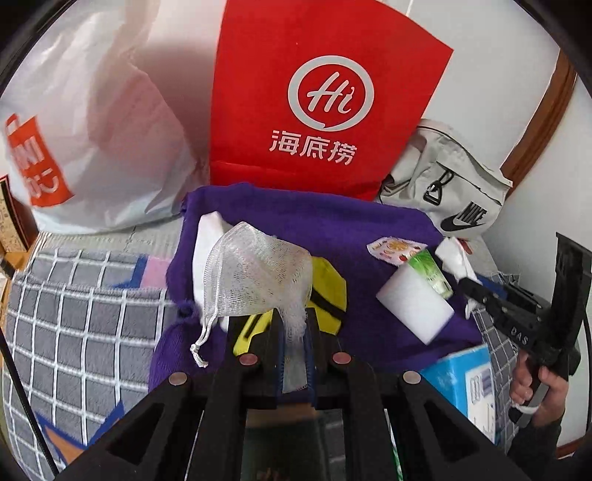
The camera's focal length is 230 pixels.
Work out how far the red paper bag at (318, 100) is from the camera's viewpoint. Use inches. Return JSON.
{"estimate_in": 7.0}
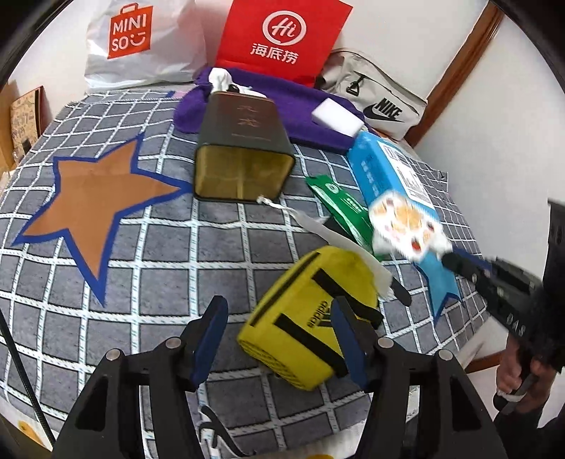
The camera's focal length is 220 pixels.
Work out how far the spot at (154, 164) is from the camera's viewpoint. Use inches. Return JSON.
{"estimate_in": 7.1}
